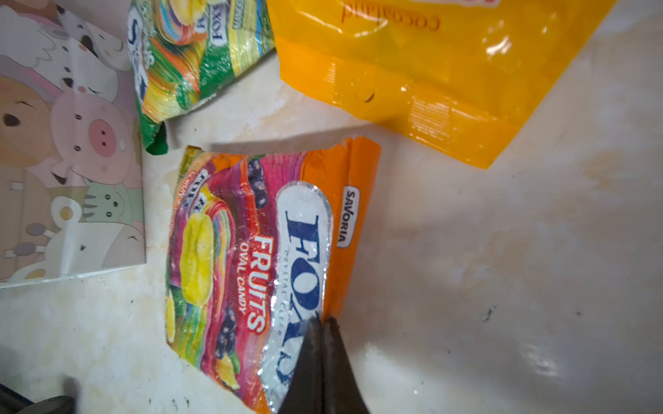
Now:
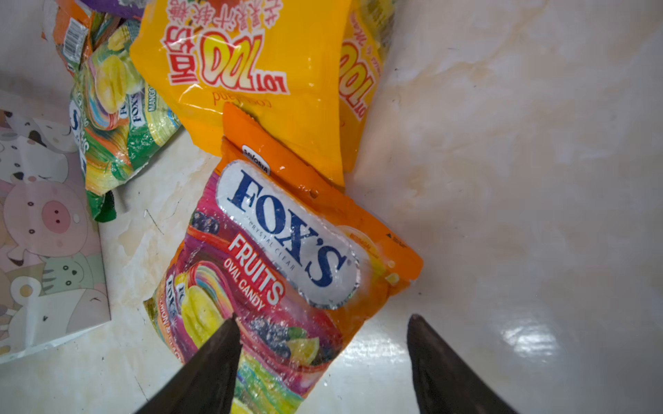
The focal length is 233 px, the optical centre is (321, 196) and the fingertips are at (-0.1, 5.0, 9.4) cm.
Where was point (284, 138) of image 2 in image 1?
[431, 81]
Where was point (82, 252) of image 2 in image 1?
[125, 184]
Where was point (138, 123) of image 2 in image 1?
[217, 41]
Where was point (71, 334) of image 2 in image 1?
[105, 270]
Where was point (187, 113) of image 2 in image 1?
[292, 32]
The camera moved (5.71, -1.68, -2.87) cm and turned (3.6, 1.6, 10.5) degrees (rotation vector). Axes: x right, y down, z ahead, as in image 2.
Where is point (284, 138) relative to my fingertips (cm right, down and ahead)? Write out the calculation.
Same point in image 1: (431, 81)
Lens distortion: small
Without the rotation = (431, 81) rotated by (-3.6, -1.6, -10.5) degrees = (400, 83)
Disparity in x = 400 - 284 = 116 px
Pixels from centre = 400 - 321 = 79 px
Depth = (focal length · move right - pixels from centre · move ahead) / disparity = (233 · 5.71 - 79 · (-2.87)) / 116 = (1330.43 - (-226.73)) / 116 = 1557.16 / 116 = 13.4 cm
Right of the camera ≈ -2.2 cm
Down from the camera ≈ -3.1 cm
Offset = (right, down, depth) - fingertips = (-2.2, -3.1, 13.4) - (-0.1, 5.0, 9.4) = (-2.1, -8.1, 4.0) cm
Between the fingers? no
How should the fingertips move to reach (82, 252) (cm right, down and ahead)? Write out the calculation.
Same point in image 1: (125, 184)
Lens distortion: small
Without the rotation = (125, 184) rotated by (-3.6, -1.6, -10.5) degrees = (115, 236)
Disparity in x = 115 - 82 = 33 px
Pixels from centre = 115 - 321 = -206 px
Depth = (focal length · move right - pixels from centre · move ahead) / disparity = (233 · 5.71 - (-206) · (-2.87)) / 33 = (1330.43 - 591.22) / 33 = 739.21 / 33 = 22.4 cm
Right of the camera ≈ -23.0 cm
Down from the camera ≈ 5.1 cm
Offset = (right, down, depth) - fingertips = (-23.0, 5.1, 22.4) - (-0.1, 5.0, 9.4) = (-22.9, 0.1, 13.0) cm
Between the fingers? no
